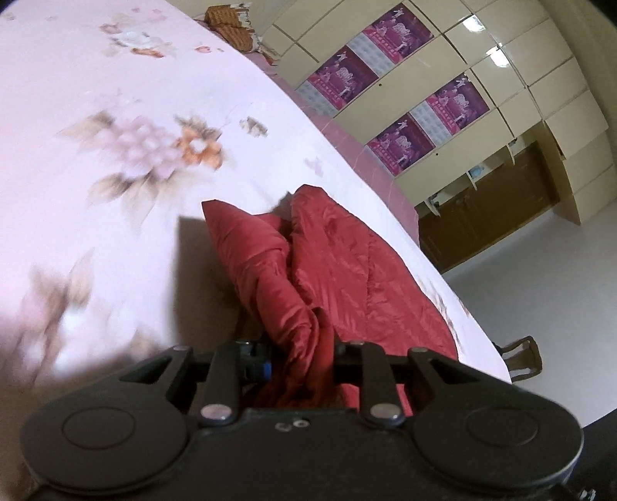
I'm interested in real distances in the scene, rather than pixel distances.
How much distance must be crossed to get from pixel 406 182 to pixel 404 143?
367mm

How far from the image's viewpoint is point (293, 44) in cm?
175.9

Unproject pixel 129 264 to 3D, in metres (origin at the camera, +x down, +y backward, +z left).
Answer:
(-0.003, -0.149, 0.103)

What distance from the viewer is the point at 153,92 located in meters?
0.228

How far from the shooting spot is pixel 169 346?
146mm

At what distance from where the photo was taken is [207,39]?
1.241 ft

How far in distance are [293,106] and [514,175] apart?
2.963 m

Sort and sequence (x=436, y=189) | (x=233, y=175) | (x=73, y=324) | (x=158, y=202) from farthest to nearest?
(x=436, y=189), (x=233, y=175), (x=158, y=202), (x=73, y=324)

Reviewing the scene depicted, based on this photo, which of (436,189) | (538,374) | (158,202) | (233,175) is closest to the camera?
(158,202)

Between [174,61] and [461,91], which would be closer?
[174,61]

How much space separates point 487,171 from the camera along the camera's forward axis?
2.386 m

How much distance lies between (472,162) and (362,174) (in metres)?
1.311

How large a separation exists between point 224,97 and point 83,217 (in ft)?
0.901

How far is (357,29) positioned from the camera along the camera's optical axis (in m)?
1.585

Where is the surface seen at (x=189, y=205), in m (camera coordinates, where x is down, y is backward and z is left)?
(-0.049, -0.206, 0.087)

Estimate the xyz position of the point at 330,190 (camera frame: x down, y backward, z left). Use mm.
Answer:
(-116, -415, -40)

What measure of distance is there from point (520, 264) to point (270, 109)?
3.194 meters

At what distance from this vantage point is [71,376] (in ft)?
0.318

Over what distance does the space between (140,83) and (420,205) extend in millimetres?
2948

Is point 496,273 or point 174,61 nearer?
point 174,61

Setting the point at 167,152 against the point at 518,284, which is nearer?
the point at 167,152

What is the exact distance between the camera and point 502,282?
2.575 m

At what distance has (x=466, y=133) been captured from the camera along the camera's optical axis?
1.939m
